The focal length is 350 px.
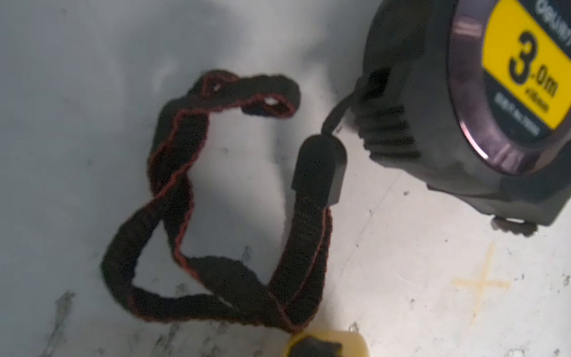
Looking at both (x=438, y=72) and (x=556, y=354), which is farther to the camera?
(x=556, y=354)

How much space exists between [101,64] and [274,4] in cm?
4.1

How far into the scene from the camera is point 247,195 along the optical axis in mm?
94

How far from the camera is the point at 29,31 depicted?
0.257 feet

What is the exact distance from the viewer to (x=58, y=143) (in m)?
0.081

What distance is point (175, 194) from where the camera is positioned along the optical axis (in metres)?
0.085

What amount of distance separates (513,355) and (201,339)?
0.132m

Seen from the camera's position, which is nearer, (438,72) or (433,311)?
(438,72)

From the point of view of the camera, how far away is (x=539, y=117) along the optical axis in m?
0.077

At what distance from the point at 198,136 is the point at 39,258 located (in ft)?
0.142

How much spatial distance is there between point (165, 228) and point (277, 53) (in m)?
0.049

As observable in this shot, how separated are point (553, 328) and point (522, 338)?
0.020 m

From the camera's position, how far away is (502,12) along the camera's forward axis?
7.1 cm

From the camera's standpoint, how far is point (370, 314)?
0.359ft

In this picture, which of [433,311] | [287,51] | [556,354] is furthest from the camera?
[556,354]

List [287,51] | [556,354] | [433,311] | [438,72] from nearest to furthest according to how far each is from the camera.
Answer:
[438,72], [287,51], [433,311], [556,354]

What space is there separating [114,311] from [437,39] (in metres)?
0.094

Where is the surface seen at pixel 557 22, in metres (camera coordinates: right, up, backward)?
(0.060, 0.032, -0.076)

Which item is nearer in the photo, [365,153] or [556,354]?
[365,153]

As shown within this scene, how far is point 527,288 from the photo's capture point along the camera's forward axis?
0.433 feet

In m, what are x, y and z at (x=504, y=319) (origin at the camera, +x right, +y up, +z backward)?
(0.091, -0.054, -0.130)

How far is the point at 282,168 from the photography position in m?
0.096

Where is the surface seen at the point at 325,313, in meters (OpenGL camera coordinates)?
(0.013, -0.040, -0.105)
